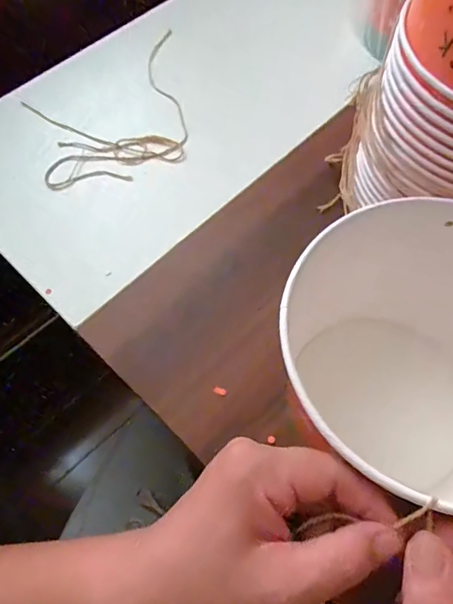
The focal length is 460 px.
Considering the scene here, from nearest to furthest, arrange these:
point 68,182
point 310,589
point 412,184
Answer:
point 310,589 < point 412,184 < point 68,182

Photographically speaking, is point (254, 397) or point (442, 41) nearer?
point (442, 41)

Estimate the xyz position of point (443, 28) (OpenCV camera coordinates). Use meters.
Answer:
(0.124, -0.156, 0.261)

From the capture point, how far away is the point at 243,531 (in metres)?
0.183

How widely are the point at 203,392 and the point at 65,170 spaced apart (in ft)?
0.882

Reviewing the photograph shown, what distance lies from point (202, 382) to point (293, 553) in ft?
0.590

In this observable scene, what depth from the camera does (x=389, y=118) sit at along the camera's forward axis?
0.323 meters

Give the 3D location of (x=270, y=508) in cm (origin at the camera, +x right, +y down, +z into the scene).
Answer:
(1.8, 8.5, 18.8)

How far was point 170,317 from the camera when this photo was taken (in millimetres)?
377

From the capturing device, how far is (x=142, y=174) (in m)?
0.453

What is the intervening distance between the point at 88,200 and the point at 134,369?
7.14 inches

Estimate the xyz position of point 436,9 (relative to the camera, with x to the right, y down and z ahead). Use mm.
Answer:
(120, -168, 262)

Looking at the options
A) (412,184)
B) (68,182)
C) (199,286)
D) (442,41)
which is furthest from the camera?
(68,182)

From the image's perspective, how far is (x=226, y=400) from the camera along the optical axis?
347 millimetres

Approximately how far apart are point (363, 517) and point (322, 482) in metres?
0.026

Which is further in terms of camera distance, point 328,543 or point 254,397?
point 254,397

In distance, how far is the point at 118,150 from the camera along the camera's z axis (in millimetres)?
470

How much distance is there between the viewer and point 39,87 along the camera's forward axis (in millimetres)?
529

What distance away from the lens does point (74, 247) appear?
16.14 inches

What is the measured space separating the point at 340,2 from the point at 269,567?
0.646 meters

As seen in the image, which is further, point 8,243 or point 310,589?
point 8,243

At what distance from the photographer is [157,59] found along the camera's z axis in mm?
536

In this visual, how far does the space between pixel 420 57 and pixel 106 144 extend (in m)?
0.311
